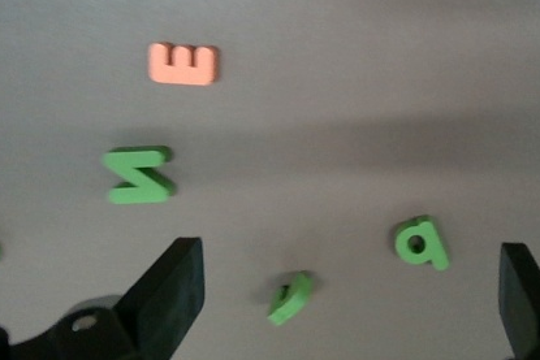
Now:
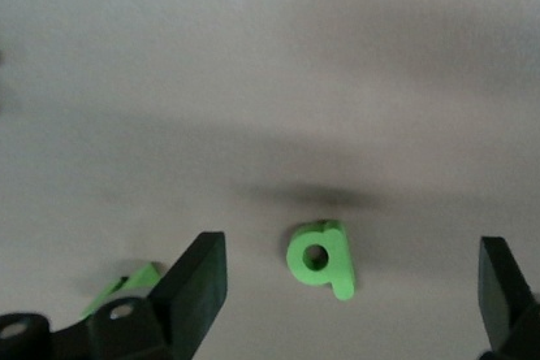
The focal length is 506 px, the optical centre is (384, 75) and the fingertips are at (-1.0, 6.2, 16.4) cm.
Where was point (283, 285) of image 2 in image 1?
[396, 268]
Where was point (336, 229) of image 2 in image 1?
[426, 221]
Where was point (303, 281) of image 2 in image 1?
[411, 263]
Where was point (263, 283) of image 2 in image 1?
[382, 270]
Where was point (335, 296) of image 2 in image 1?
[435, 269]
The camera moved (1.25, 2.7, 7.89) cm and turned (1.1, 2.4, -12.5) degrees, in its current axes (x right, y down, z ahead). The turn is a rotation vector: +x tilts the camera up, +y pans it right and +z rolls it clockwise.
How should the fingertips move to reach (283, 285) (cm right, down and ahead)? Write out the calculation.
Match in image 1: (396, 268)
Lens distortion: small
With the camera's turn undone = (396, 268) rotated by (-1.1, -2.4, 12.5) degrees = (331, 275)
Shift in x = 331 - 283 = 48 px
Pixels from centre = 331 - 384 = -53 px
Depth = (focal length * move right - pixels from centre * move ahead) / shift = (506 * 1.25 - (-53) * 7.89) / 48 = (632.5 - (-418.17)) / 48 = 1050.67 / 48 = 21.9 cm
Right of the camera = (x - centre x) * depth / focal length = (283 - 384) * 21.9 / 506 = -4.4 cm
Down from the camera = (y - centre y) * depth / focal length = (285 - 75) * 21.9 / 506 = 9.1 cm
From the fingertips = (right, down, depth) - fingertips = (-4.4, 9.1, 21.9) - (-1.0, 6.2, 16.4) = (-3.4, 2.9, 5.5) cm
Between the fingers? no
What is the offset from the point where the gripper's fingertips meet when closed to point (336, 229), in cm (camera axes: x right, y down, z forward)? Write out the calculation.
Match in image 1: (426, 221)
Lens distortion: small
With the camera's turn undone = (426, 221) rotated by (-1.1, -2.4, 12.5) degrees = (371, 235)
Shift in x = 371 - 336 = 35 px
Pixels from centre = 371 - 384 = -13 px
Depth = (focal length * move right - pixels from centre * move ahead) / shift = (506 * 1.25 - (-13) * 7.89) / 35 = (632.5 - (-102.57)) / 35 = 735.07 / 35 = 21.0 cm
Right of the camera = (x - centre x) * depth / focal length = (336 - 384) * 21.0 / 506 = -2.0 cm
Down from the camera = (y - centre y) * depth / focal length = (229 - 75) * 21.0 / 506 = 6.4 cm
From the fingertips = (right, down, depth) - fingertips = (-2.0, 6.4, 21.0) - (-1.0, 6.2, 16.4) = (-1.0, 0.2, 4.6) cm
Between the fingers? no
